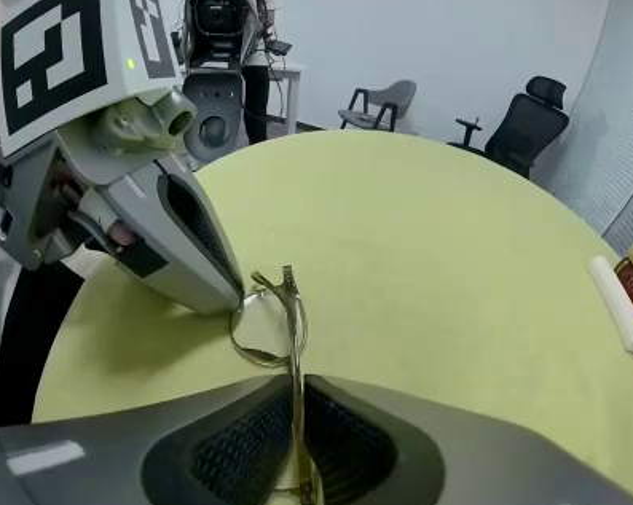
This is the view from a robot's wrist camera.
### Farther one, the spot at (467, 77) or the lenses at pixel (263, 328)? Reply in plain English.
Measured from the camera, the farther of the spot at (467, 77) and the lenses at pixel (263, 328) is the spot at (467, 77).

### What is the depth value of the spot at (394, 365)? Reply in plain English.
Relative to the camera, the spot at (394, 365) sits at a depth of 0.153 m.

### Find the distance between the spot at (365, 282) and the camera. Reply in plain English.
In this image, the depth of the spot at (365, 282) is roughly 0.202 m.

